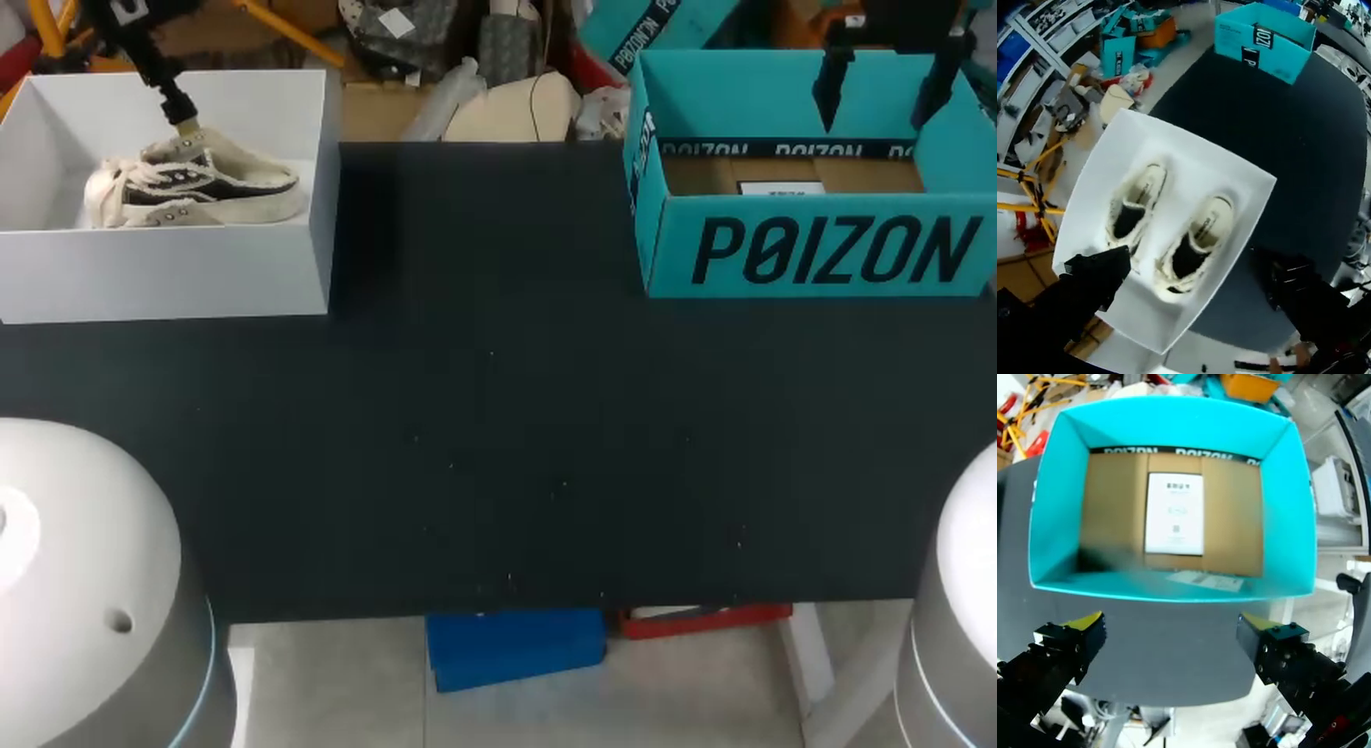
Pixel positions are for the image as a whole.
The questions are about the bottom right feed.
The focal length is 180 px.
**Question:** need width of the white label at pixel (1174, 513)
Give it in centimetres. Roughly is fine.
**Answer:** 11 centimetres

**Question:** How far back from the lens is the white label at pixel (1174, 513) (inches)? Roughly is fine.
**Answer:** 14 inches

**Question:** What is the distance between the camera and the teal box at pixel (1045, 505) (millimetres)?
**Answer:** 216 millimetres

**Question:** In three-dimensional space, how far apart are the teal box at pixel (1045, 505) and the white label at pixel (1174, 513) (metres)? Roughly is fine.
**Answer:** 0.24 metres

